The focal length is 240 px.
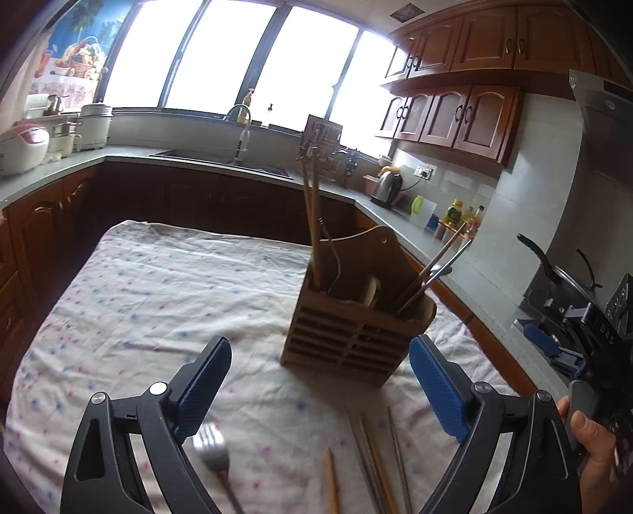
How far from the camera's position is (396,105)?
1.561 meters

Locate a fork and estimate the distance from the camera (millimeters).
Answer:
(213, 451), 159 millimeters

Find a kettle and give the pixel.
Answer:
[387,187]

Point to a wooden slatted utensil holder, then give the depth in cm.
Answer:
[356,335], 25.3 cm

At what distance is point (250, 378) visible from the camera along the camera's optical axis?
248mm

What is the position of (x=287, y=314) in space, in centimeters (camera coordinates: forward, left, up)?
(37.4, 4.9, -6.6)

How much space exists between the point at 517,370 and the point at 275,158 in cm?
175.7

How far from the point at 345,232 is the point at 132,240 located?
1124mm

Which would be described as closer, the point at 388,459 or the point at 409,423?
the point at 388,459

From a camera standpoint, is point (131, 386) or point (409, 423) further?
point (409, 423)

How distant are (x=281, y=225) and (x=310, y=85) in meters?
1.272

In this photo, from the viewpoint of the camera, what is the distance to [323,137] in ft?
4.916

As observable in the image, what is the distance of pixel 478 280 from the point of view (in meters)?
0.754

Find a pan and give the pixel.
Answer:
[554, 272]

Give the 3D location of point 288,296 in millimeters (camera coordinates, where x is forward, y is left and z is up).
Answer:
(413, 52, -44)

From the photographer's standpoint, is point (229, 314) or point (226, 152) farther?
point (226, 152)

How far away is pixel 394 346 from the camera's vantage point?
0.262 meters

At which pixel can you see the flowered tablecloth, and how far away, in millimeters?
[158, 297], 297 millimeters

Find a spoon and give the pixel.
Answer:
(439, 265)

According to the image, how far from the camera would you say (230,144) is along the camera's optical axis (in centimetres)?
146.3

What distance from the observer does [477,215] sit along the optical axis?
46.63 inches

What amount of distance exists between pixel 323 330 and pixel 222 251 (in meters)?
0.301

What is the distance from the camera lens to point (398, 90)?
1.482m
